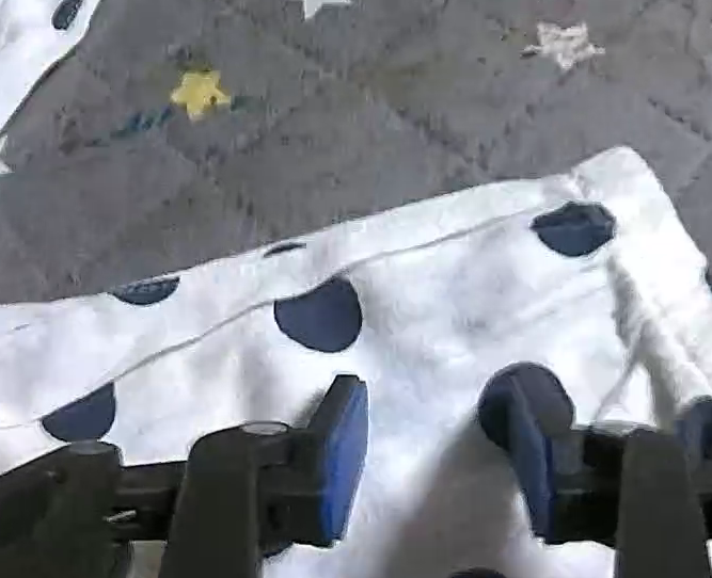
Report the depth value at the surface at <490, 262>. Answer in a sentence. The camera is 7.3 inches from the surface at <490, 262>.
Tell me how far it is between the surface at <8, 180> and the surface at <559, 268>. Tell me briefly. Best guess: 6.6 inches.
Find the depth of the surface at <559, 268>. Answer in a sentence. It's 7.2 inches away.
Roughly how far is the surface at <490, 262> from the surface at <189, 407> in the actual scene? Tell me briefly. About 3.1 inches.
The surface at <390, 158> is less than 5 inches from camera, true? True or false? false
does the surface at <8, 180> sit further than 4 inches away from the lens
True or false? true
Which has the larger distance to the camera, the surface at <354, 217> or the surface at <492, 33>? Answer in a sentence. The surface at <492, 33> sits farther back.
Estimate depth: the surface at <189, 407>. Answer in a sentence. The surface at <189, 407> sits about 6.3 inches away.
